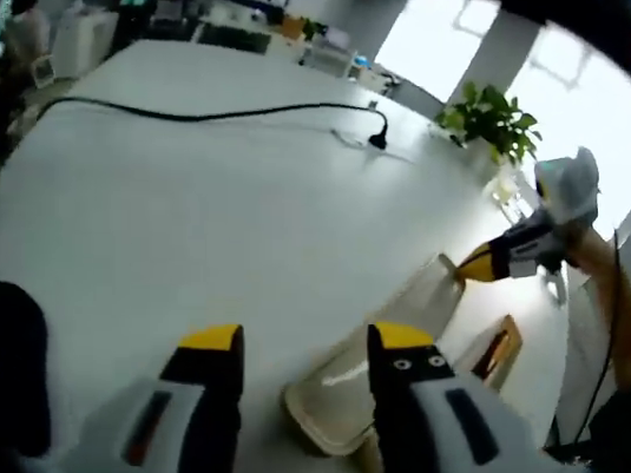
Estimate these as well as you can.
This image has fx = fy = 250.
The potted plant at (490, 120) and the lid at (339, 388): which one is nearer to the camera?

The lid.

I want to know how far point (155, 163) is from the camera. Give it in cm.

17.6 cm.

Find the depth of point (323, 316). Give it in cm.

15.7 cm.

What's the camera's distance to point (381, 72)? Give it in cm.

263.3 cm.

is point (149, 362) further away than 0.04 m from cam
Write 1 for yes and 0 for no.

1

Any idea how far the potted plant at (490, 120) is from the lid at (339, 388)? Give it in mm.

985 mm.

